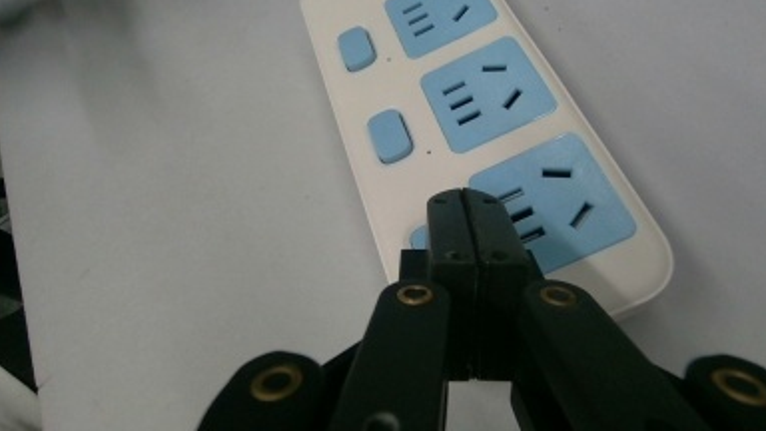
> the blue switch at (385, 126), width
I need it in centimeters. Just the number.
1.1
